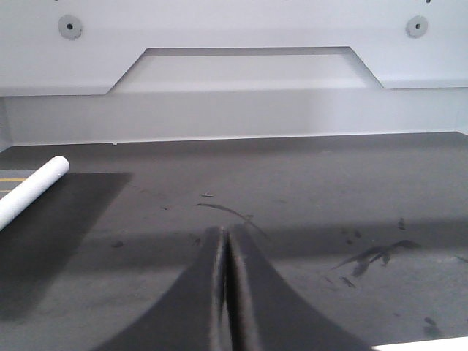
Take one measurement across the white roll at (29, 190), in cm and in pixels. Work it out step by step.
Physical size ~ 3.5 cm
Edge pixels: (22, 182), (37, 198)
Size in the image = sqrt((37 - 22)**2 + (198 - 182)**2) = 22 px
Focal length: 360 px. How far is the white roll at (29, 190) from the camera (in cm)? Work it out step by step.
Depth = focal length * physical size / size in the image = 360 * 3.5 / 22 = 57.3 cm
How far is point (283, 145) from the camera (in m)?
0.94
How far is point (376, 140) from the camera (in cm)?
96.8
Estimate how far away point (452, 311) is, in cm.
35.5
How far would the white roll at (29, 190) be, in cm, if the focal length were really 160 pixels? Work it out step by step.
Depth = focal length * physical size / size in the image = 160 * 3.5 / 22 = 25.5 cm
